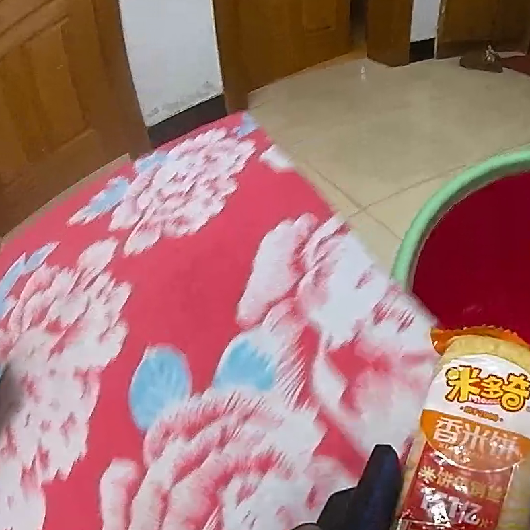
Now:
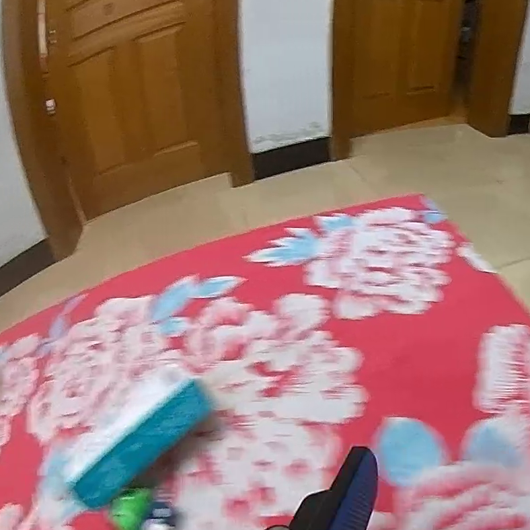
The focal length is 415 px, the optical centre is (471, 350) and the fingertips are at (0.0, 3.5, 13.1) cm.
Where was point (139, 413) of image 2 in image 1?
out of view
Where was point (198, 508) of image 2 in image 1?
[4, 484]
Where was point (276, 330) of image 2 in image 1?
[73, 284]
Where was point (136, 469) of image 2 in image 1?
out of view
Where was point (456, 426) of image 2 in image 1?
[213, 346]
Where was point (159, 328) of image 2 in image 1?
out of view
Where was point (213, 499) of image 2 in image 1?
[13, 472]
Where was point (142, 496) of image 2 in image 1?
out of view
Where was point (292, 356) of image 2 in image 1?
[79, 307]
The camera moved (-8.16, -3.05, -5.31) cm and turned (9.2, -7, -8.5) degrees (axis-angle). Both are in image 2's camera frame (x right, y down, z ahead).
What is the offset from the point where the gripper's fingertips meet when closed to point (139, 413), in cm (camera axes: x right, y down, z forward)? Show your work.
In image 1: out of view, so can't triangulate
Depth by eye ≈ 14.5 cm
Right of the camera ≈ -15.5 cm
Down from the camera ≈ 2.9 cm
Offset = (right, down, depth) - fingertips = (-15.5, 2.9, 14.5) - (0.0, 3.5, 13.1) = (-15.5, -0.6, 1.4) cm
Would the fingertips close on that exact spot? no
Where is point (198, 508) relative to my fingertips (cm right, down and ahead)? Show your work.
In image 1: (4, 484)
Lens distortion: too large to triangulate
Depth by eye ≈ 15.6 cm
Right of the camera ≈ -13.1 cm
Down from the camera ≈ 7.6 cm
Offset = (right, down, depth) - fingertips = (-13.1, 7.6, 15.6) - (0.0, 3.5, 13.1) = (-13.1, 4.1, 2.5) cm
Would the fingertips close on that exact spot? no
